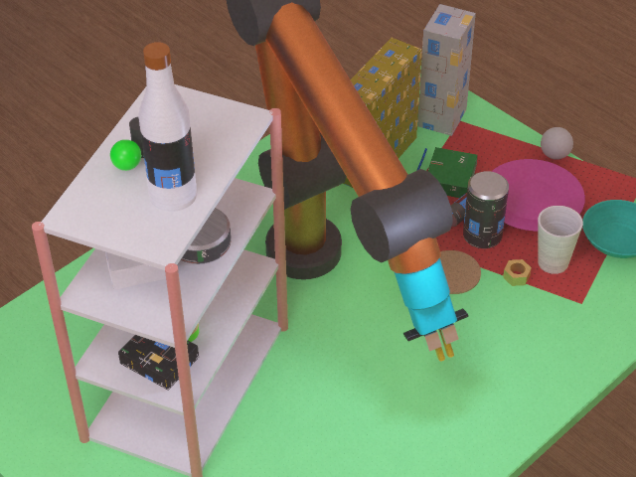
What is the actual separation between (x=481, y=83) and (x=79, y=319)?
2.073 metres

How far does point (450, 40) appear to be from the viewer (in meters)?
2.328

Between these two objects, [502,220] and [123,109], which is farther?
[123,109]

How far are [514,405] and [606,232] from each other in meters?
0.403

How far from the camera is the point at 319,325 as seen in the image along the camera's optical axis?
2175 mm

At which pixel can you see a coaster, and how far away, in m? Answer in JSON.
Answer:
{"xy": [460, 271], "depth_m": 2.246}

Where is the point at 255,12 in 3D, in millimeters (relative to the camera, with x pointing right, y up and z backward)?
(-87, 316, -1929)

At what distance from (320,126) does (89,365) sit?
46.3 centimetres

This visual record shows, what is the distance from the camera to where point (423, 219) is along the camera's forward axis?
183.1 centimetres

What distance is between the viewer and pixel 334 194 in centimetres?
237.8

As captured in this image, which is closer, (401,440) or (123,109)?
(401,440)

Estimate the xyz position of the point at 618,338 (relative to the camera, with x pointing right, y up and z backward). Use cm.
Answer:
(47.0, -15.6, -215.3)

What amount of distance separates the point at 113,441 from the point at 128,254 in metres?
0.449

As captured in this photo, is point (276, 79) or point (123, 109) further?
point (123, 109)

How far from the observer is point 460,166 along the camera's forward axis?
2.382m

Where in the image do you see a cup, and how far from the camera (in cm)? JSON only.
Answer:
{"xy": [556, 238], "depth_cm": 217.2}

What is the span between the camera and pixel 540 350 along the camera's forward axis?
2138mm

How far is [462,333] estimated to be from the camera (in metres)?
2.162

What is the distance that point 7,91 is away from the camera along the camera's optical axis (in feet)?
13.045
